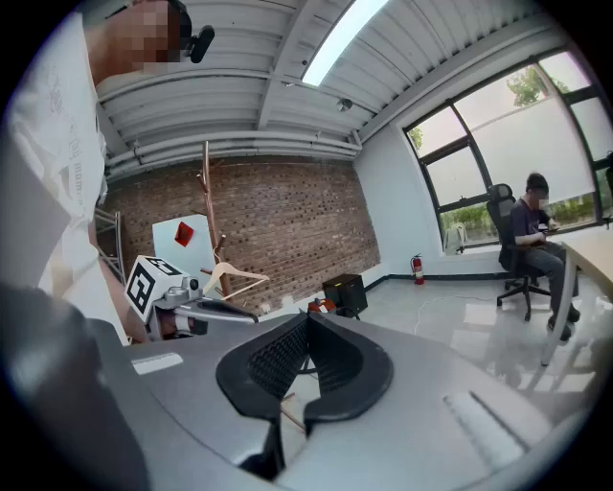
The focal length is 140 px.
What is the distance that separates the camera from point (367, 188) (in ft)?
8.679

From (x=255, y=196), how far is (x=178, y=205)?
0.968 metres

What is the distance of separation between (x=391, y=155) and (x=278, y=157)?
187.0cm

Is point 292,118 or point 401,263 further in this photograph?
point 401,263

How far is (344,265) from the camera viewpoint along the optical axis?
2287 millimetres

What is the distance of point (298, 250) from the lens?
1973 mm

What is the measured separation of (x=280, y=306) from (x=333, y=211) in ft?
5.407

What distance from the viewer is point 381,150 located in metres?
2.163

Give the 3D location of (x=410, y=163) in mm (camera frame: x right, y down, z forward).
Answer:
(1579, -1219, 1839)

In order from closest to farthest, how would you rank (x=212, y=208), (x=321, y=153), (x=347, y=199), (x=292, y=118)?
1. (x=212, y=208)
2. (x=292, y=118)
3. (x=321, y=153)
4. (x=347, y=199)

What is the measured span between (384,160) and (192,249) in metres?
2.940

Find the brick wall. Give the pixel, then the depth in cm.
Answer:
[288, 221], 197.2 cm

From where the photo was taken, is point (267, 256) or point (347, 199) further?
point (347, 199)

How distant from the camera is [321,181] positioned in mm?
2316

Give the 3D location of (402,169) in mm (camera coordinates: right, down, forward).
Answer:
(1509, -1168, 1970)

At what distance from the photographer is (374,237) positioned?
269.5 centimetres

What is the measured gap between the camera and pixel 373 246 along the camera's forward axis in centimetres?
265.3

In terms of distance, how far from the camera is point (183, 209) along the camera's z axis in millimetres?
1377
